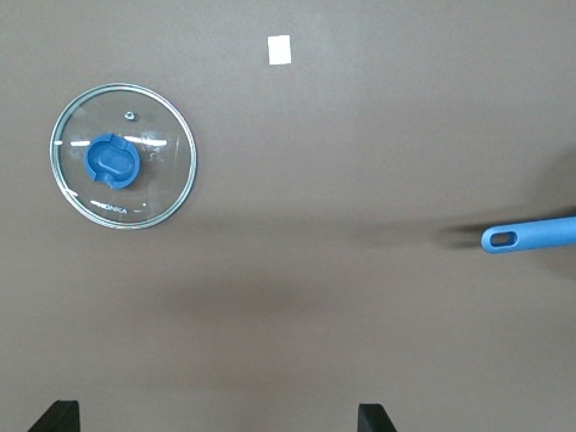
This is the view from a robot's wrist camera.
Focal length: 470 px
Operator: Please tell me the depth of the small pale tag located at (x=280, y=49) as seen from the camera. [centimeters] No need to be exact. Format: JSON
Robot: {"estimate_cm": 54}
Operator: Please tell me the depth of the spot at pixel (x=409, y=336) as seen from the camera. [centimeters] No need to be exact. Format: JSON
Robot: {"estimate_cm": 62}
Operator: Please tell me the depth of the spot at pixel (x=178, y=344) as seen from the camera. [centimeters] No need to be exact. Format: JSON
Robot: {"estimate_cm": 60}
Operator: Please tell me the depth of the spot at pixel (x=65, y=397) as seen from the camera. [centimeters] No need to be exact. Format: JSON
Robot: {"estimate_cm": 61}
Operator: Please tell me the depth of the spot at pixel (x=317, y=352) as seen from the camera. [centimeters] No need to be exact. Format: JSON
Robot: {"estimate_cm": 62}
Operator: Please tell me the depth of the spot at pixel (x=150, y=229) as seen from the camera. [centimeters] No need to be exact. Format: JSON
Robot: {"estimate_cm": 57}
